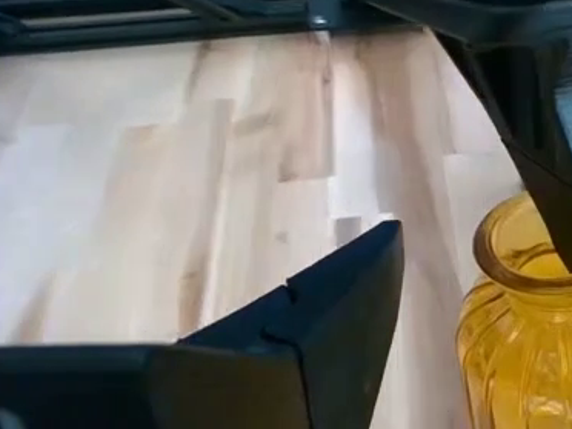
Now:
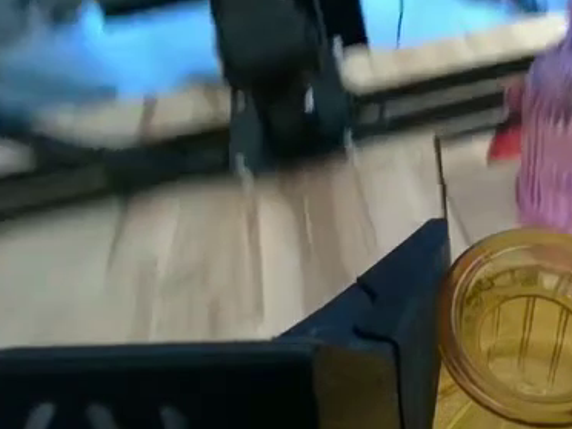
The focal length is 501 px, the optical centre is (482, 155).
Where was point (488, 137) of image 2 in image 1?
out of view
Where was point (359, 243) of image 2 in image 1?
[431, 118]
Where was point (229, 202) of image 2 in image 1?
[305, 56]
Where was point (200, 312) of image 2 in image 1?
[272, 157]
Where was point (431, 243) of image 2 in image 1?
on the gripper
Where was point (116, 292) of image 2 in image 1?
[194, 124]
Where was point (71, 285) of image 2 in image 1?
[153, 110]
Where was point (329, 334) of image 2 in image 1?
on the gripper
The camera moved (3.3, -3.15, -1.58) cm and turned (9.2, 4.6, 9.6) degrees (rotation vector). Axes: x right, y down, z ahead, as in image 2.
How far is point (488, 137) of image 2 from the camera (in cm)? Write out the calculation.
In image 1: out of view, so can't triangulate
Depth: about 55.2 cm
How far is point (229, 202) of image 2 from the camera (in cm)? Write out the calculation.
In image 1: (305, 56)
Lens distortion: small
Corrected for the turn = (305, 56) rotated by (-9.2, -4.6, -9.6) degrees = (254, 170)
Parallax in y = 170 - 202 = -32 px
Pixels from centre = 170 - 155 = 15 px
Depth = (focal length * move down - pixels from centre * move ahead) / parallax = (501 * (-3.15) - 15 * (-1.58)) / (-32) = (-1578.15 - (-23.7)) / (-32) = -1554.45 / (-32) = 48.6 cm
